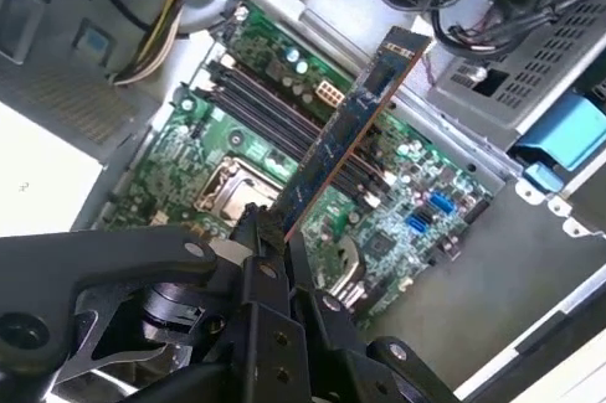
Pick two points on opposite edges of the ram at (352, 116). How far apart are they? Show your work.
Physical span ≈ 6.7 cm
Endpoints: (280, 217), (412, 33)
Apparent span = √((412 − 280)² + (217 − 33)²) = 226 px
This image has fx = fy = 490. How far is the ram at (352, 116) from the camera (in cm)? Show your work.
Depth = focal length × physical span / apparent span = 490 × 6.7 / 226 = 14.5 cm
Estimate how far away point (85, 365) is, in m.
0.094
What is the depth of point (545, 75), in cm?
24.0
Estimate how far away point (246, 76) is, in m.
0.338
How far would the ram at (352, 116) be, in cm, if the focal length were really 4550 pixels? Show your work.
Depth = focal length × physical span / apparent span = 4550 × 6.7 / 226 = 134.9 cm
